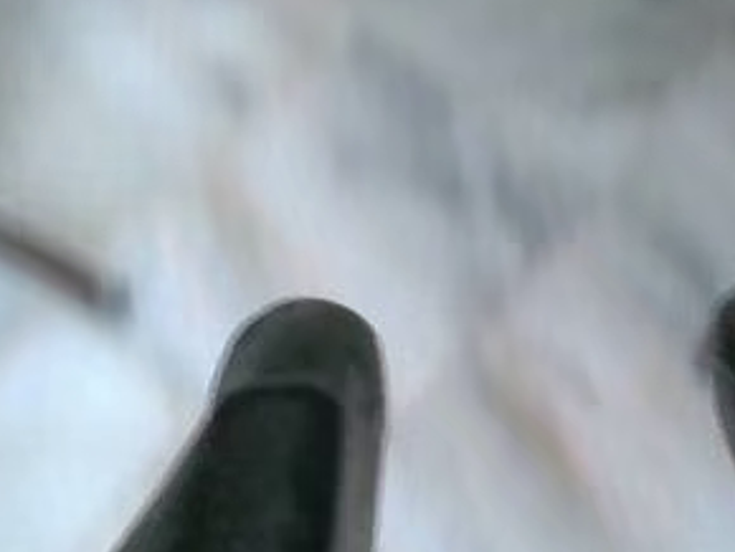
[request] The point at (201, 122) — depth?
(A) 886 mm (B) 1829 mm
[reply] A
[request] Find the distance between the point at (201, 122) and the point at (305, 11).
(A) 71 mm (B) 147 mm (C) 34 mm
[reply] B
[request] Tell me the distance between the camera and the point at (282, 100).
(A) 2132 mm (B) 898 mm (C) 1384 mm (D) 583 mm
[reply] B
